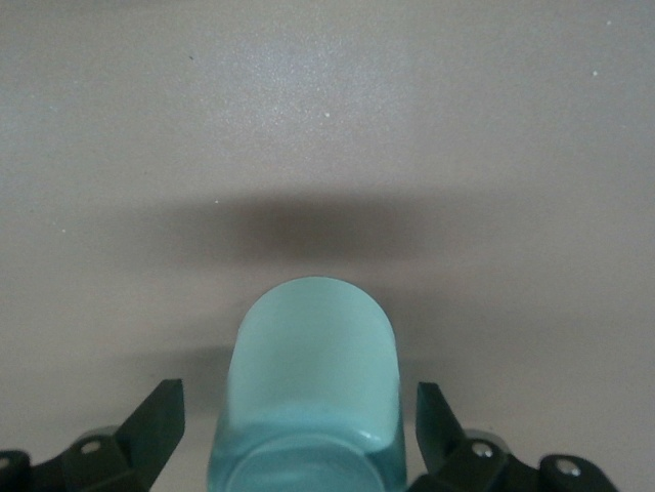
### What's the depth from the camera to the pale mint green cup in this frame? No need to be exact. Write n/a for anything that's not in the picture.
It's 12 cm away.

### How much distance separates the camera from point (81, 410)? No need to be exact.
I'd say 19 cm.

